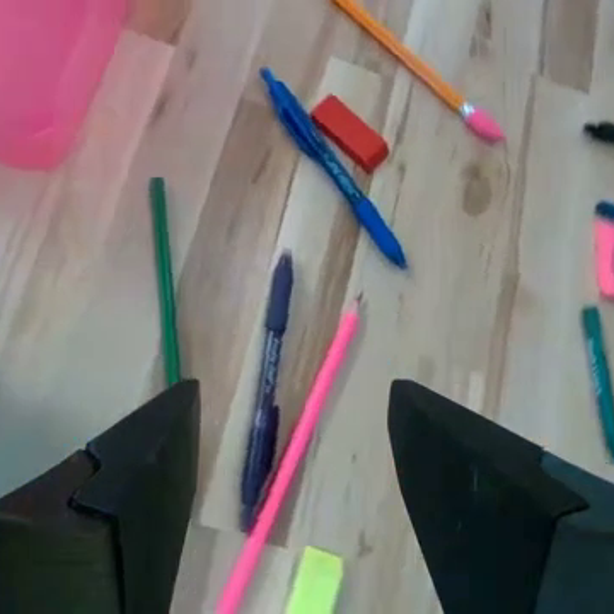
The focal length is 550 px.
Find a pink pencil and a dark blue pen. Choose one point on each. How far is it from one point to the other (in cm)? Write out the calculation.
Pink pencil: pixel (311, 411), depth ≈ 28.0 cm
Dark blue pen: pixel (268, 365), depth ≈ 28.3 cm
Offset in the image plane ≈ 3.2 cm
Depth offset = 28.3 − 28.0 = 0.3 cm
Distance = √(offset in the image plane² + depth offset²) = √(3.2² + 0.3²) = 3.2 cm
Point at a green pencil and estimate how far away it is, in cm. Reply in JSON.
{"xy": [162, 282], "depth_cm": 28.6}
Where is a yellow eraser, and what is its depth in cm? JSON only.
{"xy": [311, 582], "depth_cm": 26.3}
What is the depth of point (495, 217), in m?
0.333
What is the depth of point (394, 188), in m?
0.326
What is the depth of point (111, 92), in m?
0.310
